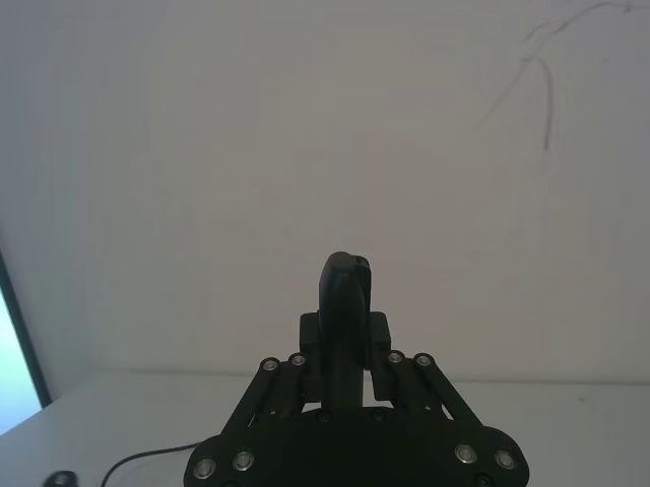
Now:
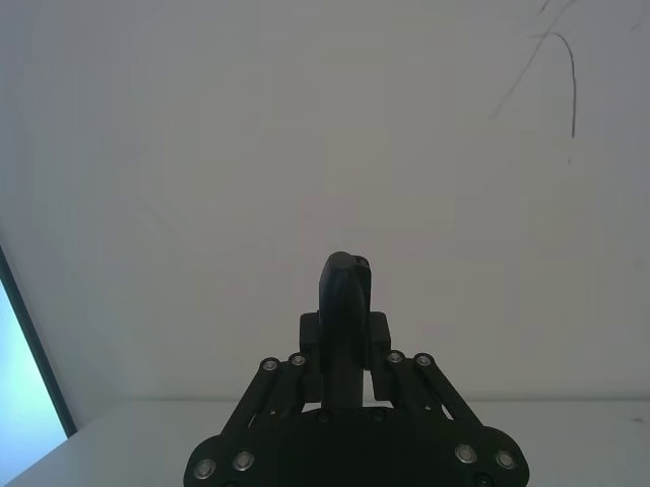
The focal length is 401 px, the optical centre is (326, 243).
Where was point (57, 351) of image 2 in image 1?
[42, 323]
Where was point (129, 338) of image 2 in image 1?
[119, 313]
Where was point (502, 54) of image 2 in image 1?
[492, 72]
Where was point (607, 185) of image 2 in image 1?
[573, 194]
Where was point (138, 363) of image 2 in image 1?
[125, 338]
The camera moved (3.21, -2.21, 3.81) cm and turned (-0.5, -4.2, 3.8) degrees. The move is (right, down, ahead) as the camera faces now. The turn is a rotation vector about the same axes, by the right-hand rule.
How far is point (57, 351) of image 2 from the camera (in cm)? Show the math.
Same point in image 1: (42, 323)
Lens distortion: small
Corrected for the turn = (42, 323) rotated by (0.5, 4.2, -3.8) degrees = (90, 333)
Disparity in x = 90 − 57 = 33 px
Pixels from centre = 90 − 326 = -236 px
Depth = (focal length × move right − pixels from centre × move ahead) / disparity = (401 × 3.21 − (-236) × 3.81) / 33 = (1287.21 − (-899.16)) / 33 = 2186.37 / 33 = 66.3 cm
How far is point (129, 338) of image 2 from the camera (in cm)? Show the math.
Same point in image 1: (119, 313)
Lens distortion: small
Corrected for the turn = (119, 313) rotated by (0.5, 4.2, -3.8) degrees = (160, 319)
Disparity in x = 160 − 129 = 31 px
Pixels from centre = 160 − 326 = -166 px
Depth = (focal length × move right − pixels from centre × move ahead) / disparity = (401 × 3.21 − (-166) × 3.81) / 31 = (1287.21 − (-632.46)) / 31 = 1919.67 / 31 = 61.9 cm
